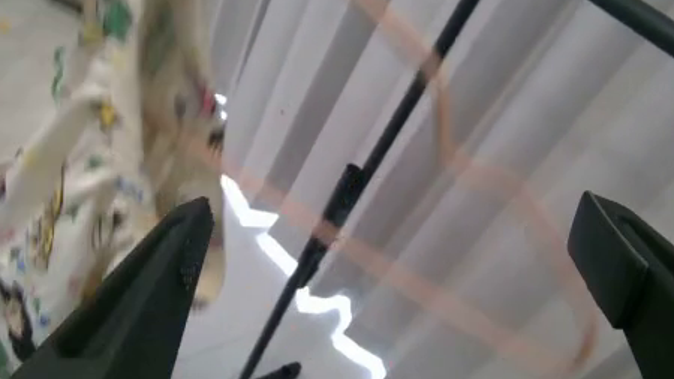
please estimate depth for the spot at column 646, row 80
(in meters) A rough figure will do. Depth: 0.79 m.
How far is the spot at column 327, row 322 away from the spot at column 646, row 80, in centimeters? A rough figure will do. ~98 cm
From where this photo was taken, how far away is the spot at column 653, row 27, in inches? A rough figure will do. I'd estimate 18 in.
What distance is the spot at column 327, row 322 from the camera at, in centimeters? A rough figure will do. About 137 cm.
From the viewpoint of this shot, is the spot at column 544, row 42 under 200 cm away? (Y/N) Y
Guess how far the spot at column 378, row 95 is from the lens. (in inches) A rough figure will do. 48 in from the camera.
